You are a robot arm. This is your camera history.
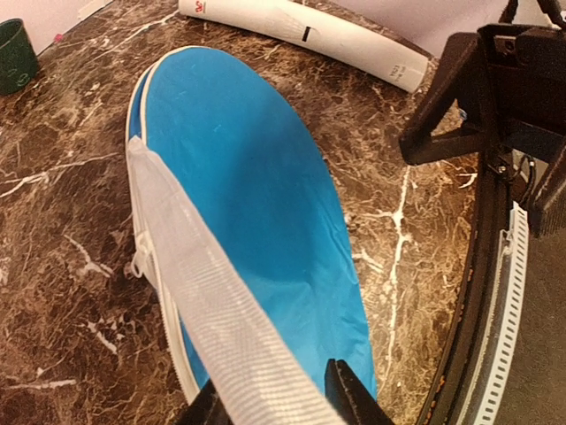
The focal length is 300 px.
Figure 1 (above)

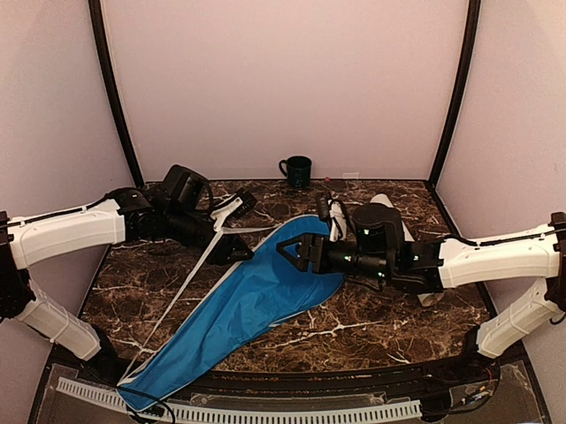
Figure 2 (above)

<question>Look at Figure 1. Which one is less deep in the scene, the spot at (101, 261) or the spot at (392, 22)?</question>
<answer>the spot at (101, 261)</answer>
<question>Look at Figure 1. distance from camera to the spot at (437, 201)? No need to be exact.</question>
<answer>around 35 cm</answer>
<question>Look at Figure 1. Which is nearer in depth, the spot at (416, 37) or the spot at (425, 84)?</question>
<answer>the spot at (425, 84)</answer>
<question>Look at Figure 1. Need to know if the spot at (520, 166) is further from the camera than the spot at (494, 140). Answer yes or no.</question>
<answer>yes</answer>
